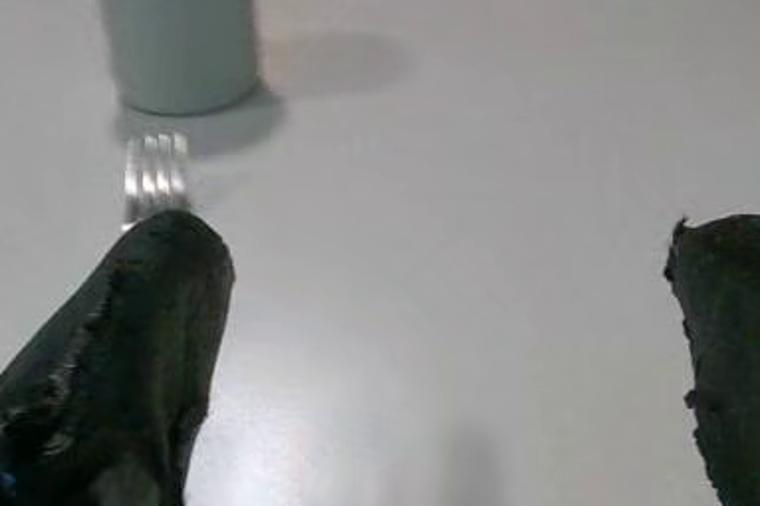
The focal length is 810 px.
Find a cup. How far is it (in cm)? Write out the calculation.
Position in the image: (173, 16)
Edges: (103, 25), (254, 12)
Size in pixels = √((254 − 103)² + (25 − 12)²) = 152 px
Actual size ≈ 7.1 cm
Distance = focal length × actual size ÷ size in pixels = 810 × 7.1 ÷ 152 = 37.8 cm
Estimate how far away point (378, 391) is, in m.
0.249
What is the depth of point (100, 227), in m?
0.319
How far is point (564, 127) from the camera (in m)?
0.390
